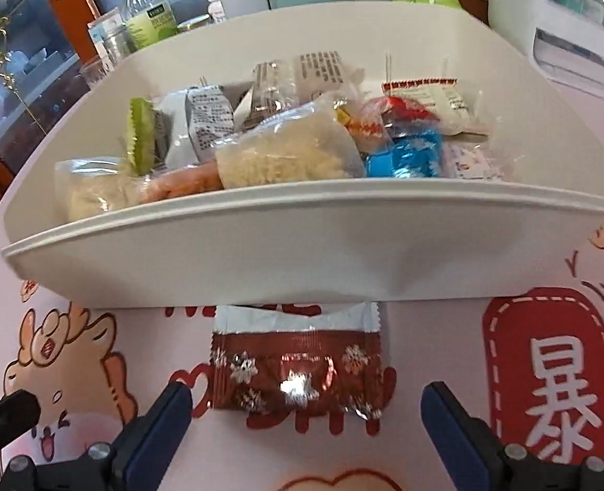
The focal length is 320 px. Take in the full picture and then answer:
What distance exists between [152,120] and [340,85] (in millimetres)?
125

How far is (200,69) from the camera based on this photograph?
0.273m

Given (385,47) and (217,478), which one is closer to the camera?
(217,478)

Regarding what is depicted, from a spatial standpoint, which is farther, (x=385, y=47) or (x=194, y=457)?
(x=385, y=47)

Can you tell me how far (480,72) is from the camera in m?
0.193

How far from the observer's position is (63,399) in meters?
0.150

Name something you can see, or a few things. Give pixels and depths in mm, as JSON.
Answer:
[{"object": "blue wrapper", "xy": [403, 159], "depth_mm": 130}, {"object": "red snack packet", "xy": [298, 370], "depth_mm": 127}]

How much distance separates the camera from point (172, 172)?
0.156 meters

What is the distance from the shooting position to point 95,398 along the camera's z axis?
0.148 metres

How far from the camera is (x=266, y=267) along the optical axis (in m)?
0.124

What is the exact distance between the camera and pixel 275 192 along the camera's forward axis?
8.7cm

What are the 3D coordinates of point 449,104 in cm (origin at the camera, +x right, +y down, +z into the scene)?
(11.4, -11.7, 21.7)

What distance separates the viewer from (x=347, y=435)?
4.81 inches

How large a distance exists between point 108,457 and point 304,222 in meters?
0.089

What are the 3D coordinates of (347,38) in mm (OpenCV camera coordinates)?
(40, -191, 245)

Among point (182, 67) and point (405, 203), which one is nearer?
point (405, 203)

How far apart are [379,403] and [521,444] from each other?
78 mm

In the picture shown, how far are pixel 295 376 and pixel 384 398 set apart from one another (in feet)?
0.139
